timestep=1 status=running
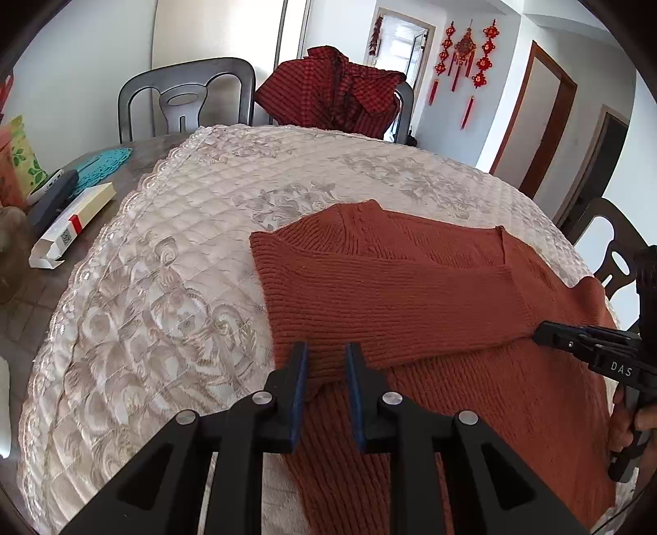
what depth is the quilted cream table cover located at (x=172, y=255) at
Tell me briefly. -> Approximately 16.8 centimetres.
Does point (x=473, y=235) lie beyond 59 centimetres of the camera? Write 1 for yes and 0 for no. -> 0
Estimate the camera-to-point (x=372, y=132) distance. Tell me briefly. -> The camera is 61.0 centimetres from point (x=372, y=132).
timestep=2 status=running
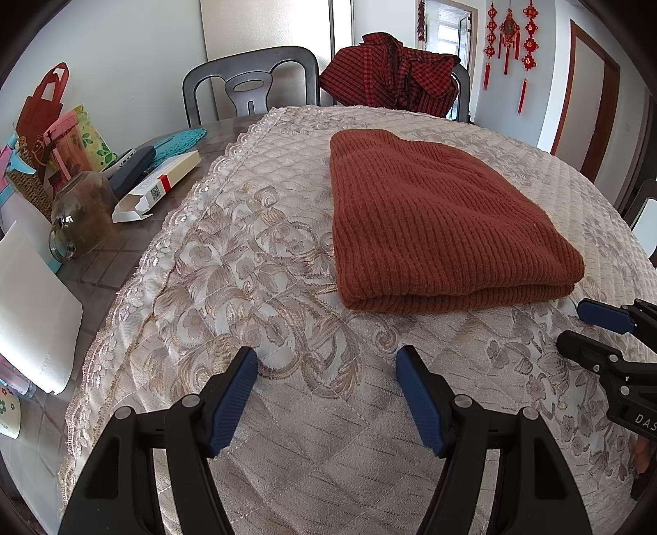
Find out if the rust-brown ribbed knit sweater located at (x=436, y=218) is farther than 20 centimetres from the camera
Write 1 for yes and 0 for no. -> 0
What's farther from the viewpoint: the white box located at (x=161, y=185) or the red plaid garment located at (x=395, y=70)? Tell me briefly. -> The red plaid garment lies farther out.
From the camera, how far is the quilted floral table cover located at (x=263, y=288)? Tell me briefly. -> It's about 14.5 centimetres away.
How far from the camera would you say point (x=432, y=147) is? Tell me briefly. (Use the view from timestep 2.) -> Maybe 20.3 centimetres.
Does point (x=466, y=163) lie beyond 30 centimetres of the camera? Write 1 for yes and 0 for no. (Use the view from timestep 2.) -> 0
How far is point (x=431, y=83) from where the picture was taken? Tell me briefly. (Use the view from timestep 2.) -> Maybe 50.1 centimetres.
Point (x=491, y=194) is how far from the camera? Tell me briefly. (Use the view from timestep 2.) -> Roughly 14.0 centimetres from the viewpoint.
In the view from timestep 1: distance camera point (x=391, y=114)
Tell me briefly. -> 58.7 centimetres from the camera.
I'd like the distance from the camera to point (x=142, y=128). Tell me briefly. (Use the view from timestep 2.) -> It's about 48.2 centimetres away.
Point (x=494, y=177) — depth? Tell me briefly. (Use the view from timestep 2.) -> Point (x=494, y=177) sits about 15.9 centimetres away.
